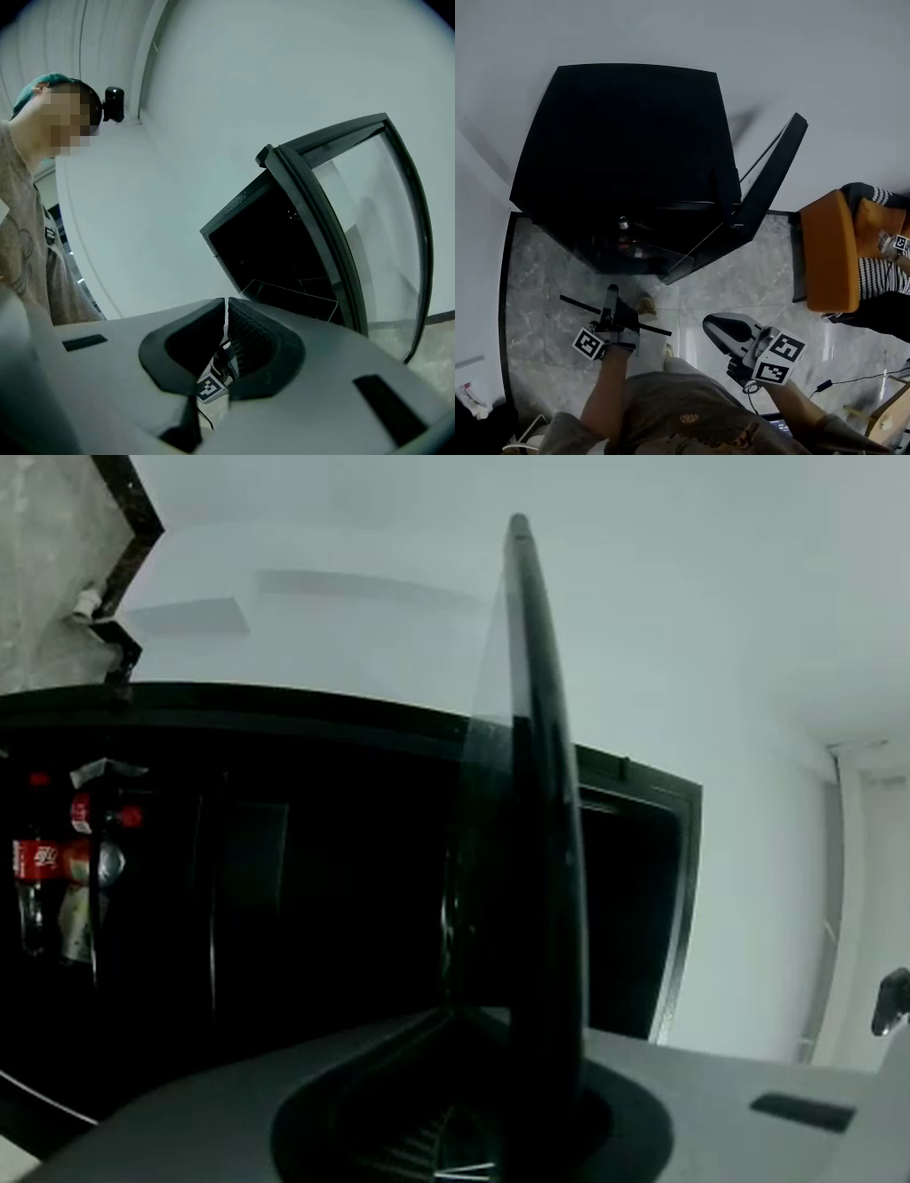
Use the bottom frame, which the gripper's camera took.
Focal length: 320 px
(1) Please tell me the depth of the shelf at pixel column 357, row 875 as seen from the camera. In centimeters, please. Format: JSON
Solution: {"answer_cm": 45.8}
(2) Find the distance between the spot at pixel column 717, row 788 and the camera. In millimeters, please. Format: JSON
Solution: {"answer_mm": 794}
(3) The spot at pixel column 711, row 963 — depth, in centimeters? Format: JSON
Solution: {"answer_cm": 77.3}
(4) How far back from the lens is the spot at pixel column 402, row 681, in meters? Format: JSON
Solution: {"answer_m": 0.613}
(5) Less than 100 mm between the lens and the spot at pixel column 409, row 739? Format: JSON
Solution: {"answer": false}
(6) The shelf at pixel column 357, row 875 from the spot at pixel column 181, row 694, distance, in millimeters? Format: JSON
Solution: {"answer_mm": 331}
